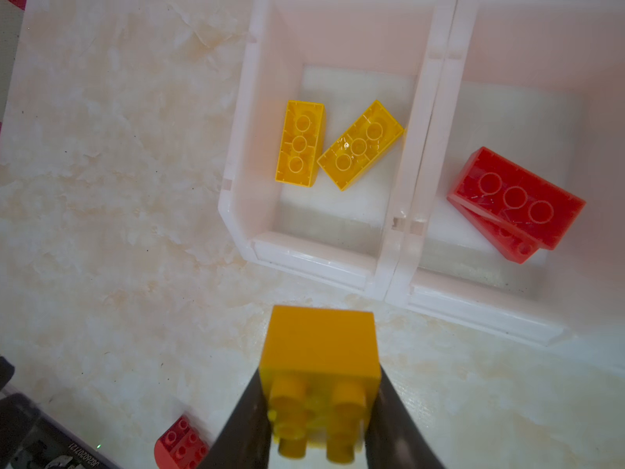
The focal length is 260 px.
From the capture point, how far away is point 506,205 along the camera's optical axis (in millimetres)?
158

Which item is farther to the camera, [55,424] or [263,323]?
[55,424]

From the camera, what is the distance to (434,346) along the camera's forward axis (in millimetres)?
221

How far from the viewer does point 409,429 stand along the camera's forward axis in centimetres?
6.4

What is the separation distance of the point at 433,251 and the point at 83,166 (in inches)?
15.30

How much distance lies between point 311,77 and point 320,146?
0.063 m

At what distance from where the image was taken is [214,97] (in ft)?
0.857

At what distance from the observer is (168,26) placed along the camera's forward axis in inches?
10.64

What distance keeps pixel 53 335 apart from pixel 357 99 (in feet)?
1.438

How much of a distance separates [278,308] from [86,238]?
0.343 m

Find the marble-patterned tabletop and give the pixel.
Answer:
(120, 203)

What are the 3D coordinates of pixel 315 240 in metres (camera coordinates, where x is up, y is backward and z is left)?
(-0.004, -0.240, -0.003)

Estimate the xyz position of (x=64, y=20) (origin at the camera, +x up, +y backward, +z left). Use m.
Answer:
(0.237, -0.305, 0.292)

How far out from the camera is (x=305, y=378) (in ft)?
0.230

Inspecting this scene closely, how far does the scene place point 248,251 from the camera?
213 millimetres

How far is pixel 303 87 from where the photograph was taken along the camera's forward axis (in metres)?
0.236

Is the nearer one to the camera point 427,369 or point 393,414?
point 393,414
